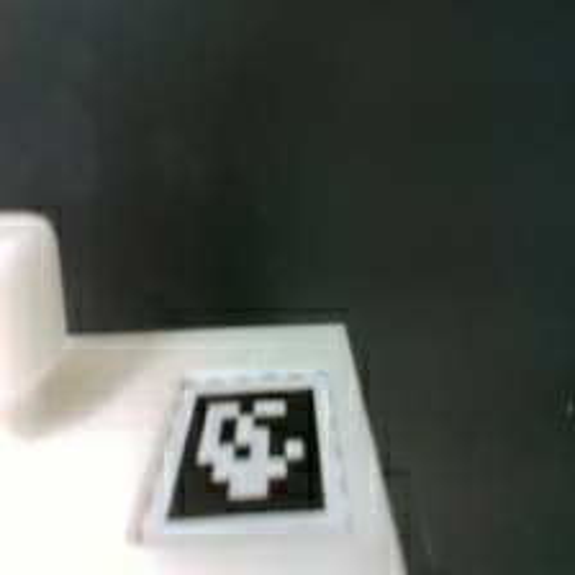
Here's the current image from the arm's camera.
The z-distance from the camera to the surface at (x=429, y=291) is 5.8 inches.
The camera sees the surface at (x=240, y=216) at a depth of 5.4 inches.
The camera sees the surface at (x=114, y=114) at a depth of 5.0 inches.
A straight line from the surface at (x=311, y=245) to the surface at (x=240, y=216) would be 1.0 inches long.
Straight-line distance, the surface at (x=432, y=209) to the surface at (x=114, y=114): 4.2 inches.
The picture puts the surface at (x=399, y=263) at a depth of 5.7 inches.
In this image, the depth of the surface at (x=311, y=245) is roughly 5.5 inches.
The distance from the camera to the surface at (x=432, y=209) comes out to 5.6 inches.
